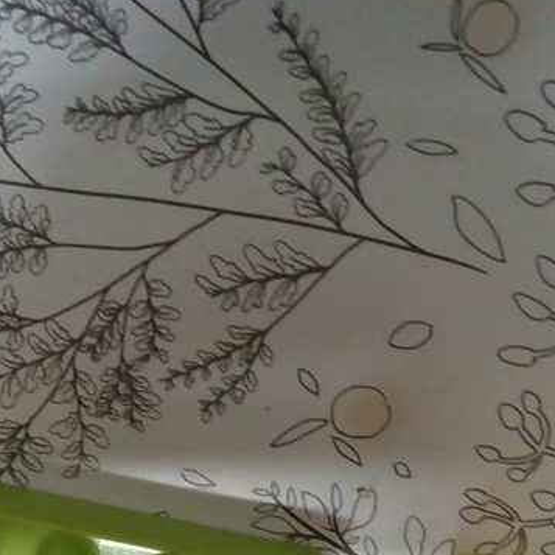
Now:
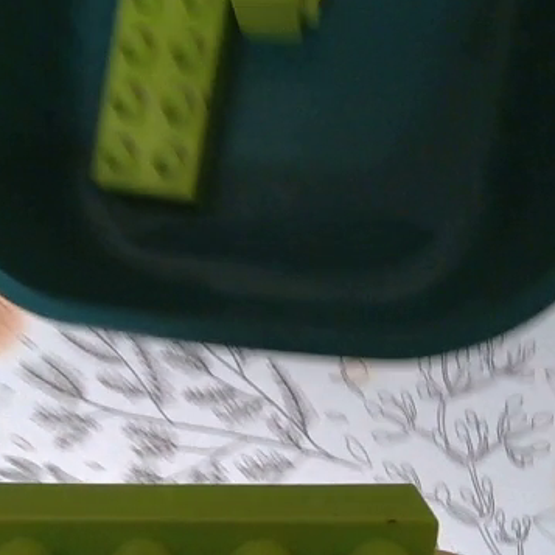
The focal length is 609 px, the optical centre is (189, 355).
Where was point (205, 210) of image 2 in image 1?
out of view
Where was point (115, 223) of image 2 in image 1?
out of view
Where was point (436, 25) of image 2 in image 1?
out of view
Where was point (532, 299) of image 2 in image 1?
out of view
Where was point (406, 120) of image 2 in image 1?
out of view
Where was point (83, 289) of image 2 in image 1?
out of view
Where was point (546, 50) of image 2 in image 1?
out of view
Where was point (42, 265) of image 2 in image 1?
out of view
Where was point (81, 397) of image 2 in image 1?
out of view
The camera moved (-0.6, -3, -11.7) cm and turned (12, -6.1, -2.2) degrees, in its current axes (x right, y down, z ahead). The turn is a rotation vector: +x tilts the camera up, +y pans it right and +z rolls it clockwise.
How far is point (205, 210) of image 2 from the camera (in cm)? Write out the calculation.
In image 1: out of view, so can't triangulate
Depth by eye ≈ 19.9 cm
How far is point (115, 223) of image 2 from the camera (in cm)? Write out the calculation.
In image 1: out of view, so can't triangulate
Depth by eye ≈ 20.4 cm
